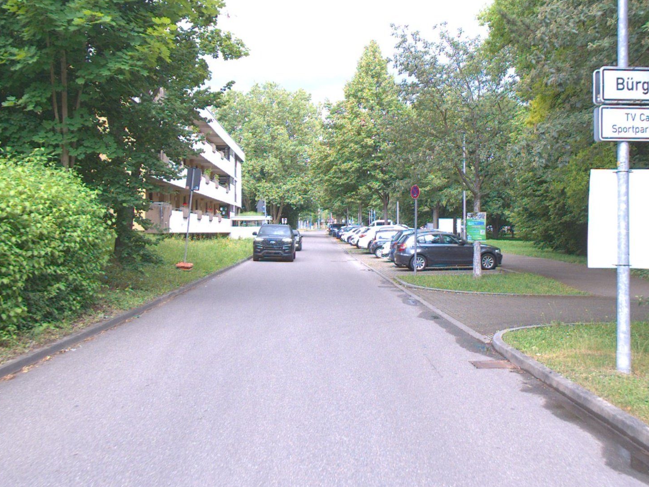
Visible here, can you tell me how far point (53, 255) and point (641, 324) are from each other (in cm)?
906

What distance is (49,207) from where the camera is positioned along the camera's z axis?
397 inches

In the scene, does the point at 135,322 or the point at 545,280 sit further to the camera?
the point at 545,280

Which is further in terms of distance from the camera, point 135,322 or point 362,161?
point 362,161

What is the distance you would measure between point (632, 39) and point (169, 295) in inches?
423

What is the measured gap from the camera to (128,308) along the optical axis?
12914 mm

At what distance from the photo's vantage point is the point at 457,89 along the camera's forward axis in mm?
21559

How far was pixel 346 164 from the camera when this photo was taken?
148 ft

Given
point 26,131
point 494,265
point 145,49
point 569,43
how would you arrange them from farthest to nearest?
1. point 494,265
2. point 26,131
3. point 145,49
4. point 569,43

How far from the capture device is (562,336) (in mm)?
9969

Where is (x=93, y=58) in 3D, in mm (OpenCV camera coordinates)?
(-4929, -3777, 15713)

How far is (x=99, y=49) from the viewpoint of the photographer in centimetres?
1497

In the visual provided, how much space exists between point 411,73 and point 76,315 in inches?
475

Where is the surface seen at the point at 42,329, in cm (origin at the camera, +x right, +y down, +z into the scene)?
(-356, 104, 939)

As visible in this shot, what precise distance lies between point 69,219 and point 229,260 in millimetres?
18112

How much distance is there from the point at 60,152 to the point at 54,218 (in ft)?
12.7

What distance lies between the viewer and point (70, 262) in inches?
427

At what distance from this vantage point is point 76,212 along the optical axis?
35.8 ft

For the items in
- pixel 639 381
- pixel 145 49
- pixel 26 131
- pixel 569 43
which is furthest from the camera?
pixel 26 131

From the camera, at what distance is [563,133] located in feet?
31.2

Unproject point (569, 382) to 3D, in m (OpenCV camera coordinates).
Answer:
(2.45, 1.33, 7.19)

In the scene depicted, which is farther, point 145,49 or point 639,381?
point 145,49

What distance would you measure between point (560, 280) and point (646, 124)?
598 inches
